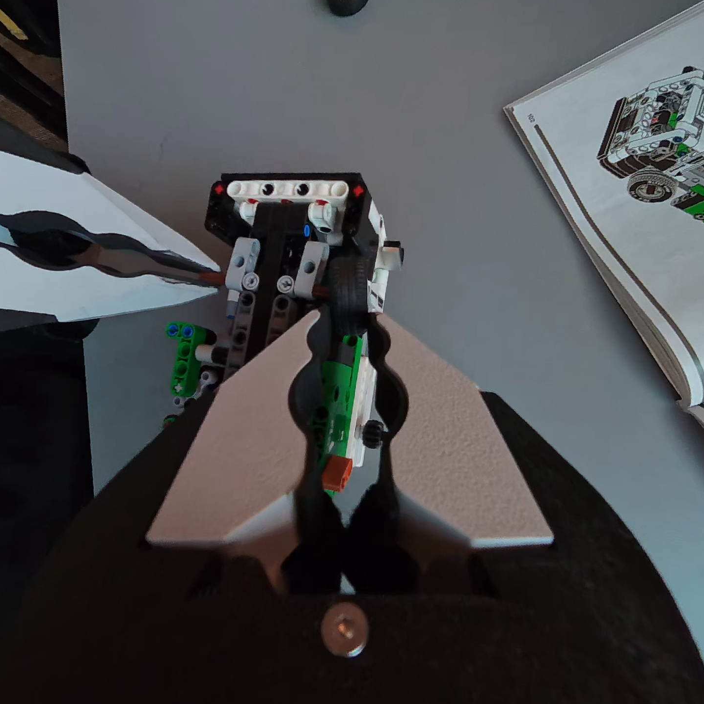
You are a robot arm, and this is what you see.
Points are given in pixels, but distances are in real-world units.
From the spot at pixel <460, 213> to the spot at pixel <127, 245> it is 178 millimeters.
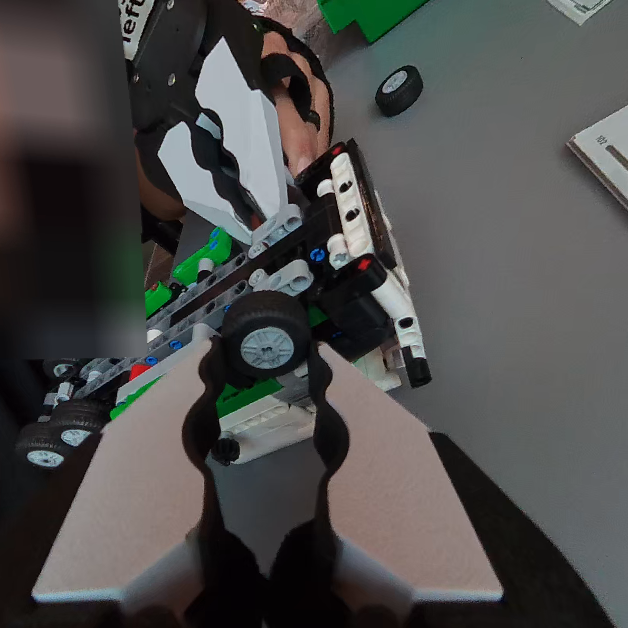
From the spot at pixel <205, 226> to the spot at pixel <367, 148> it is 181 millimeters.
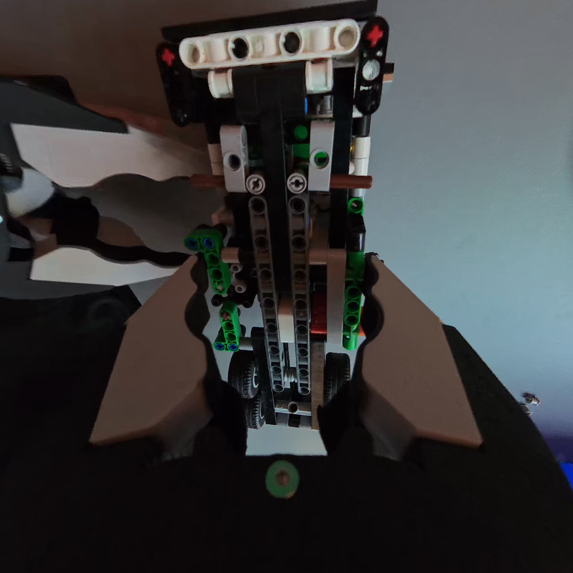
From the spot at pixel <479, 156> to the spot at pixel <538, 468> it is 171 millimeters.
